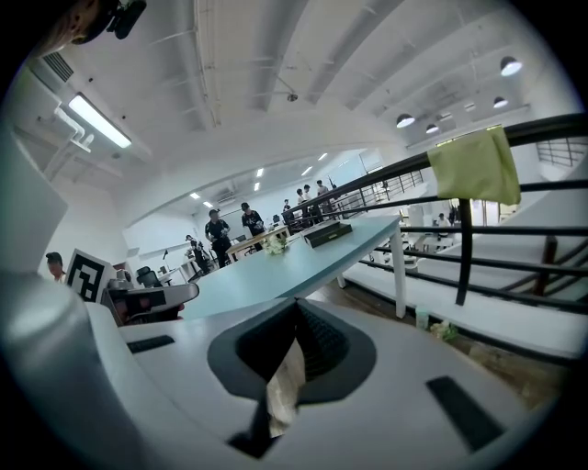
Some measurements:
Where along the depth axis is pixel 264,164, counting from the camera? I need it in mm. Approx. 2818mm.
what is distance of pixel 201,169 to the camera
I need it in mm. Approx. 2407mm.
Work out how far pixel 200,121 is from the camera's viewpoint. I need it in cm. Approx. 213.7cm.
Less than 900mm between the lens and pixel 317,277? Yes.
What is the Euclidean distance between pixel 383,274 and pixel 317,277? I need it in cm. Approx. 111.0cm.
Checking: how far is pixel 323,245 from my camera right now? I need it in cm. Approx. 65.9cm.
